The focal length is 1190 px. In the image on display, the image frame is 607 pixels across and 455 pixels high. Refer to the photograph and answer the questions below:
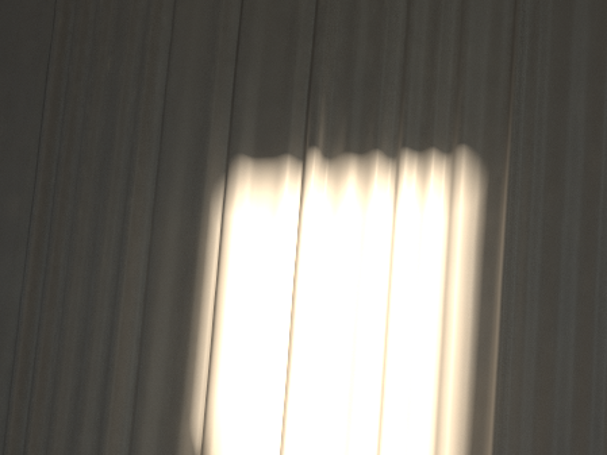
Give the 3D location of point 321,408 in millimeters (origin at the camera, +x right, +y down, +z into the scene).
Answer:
(123, 1209, 7947)

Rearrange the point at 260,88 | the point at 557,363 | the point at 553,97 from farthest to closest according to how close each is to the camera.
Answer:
1. the point at 260,88
2. the point at 553,97
3. the point at 557,363

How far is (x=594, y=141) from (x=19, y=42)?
447cm

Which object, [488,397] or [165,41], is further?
[165,41]

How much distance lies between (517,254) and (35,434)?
362cm

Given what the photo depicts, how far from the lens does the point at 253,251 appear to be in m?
8.44

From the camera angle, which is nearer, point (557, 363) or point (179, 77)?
point (557, 363)

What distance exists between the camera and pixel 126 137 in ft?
29.7

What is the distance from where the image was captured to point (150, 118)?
356 inches

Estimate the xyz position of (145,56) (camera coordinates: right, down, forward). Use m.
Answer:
(-1.18, -1.25, 9.12)

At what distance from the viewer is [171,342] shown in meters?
8.41

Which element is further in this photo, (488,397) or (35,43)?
(35,43)

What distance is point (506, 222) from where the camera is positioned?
311 inches

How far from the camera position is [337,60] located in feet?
28.7

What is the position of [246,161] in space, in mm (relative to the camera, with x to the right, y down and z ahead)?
(-407, -458, 8642)

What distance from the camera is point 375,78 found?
8.55 metres

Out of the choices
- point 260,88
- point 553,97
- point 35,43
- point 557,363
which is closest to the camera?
point 557,363

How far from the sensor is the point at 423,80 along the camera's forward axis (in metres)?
8.46

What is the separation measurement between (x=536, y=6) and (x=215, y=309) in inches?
115

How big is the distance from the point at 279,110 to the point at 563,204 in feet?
6.98

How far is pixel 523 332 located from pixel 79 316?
3220mm

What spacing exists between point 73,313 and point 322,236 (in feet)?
6.34

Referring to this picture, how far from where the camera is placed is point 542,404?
296 inches
